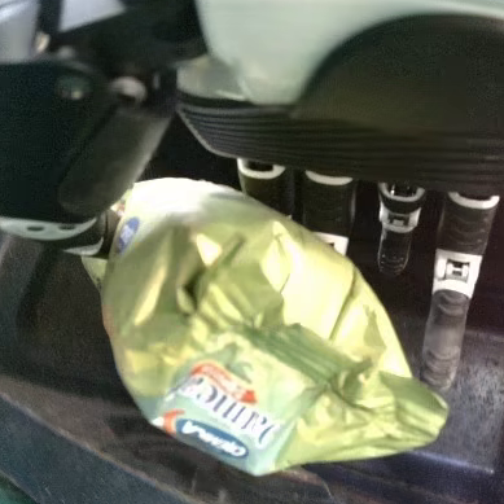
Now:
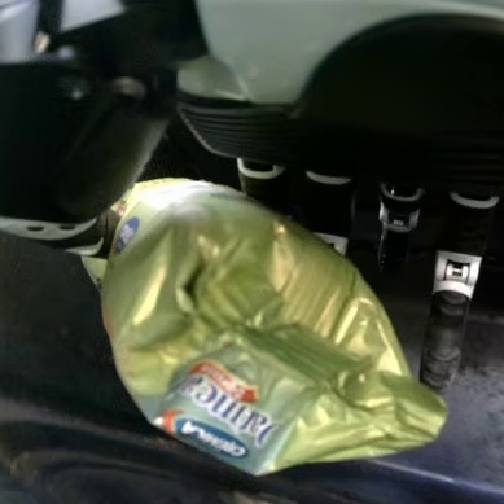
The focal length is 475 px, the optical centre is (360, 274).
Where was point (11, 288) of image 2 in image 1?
[79, 310]
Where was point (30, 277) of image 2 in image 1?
[93, 300]
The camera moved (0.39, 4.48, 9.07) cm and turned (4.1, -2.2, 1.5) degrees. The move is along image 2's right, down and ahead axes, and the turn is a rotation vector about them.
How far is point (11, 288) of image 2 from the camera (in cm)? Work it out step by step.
Same point in image 1: (79, 310)
Lens distortion: too large to triangulate
Depth by eye ≈ 21.5 cm
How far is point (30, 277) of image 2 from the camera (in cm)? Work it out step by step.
Same point in image 1: (93, 300)
Lens distortion: too large to triangulate
Depth by eye ≈ 22.8 cm
